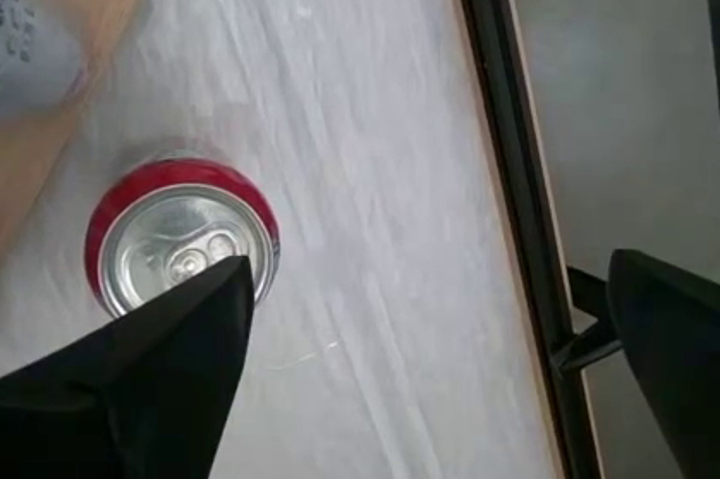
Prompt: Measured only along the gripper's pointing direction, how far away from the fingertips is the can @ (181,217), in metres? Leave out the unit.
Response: 0.069

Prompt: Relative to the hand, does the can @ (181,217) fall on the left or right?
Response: left

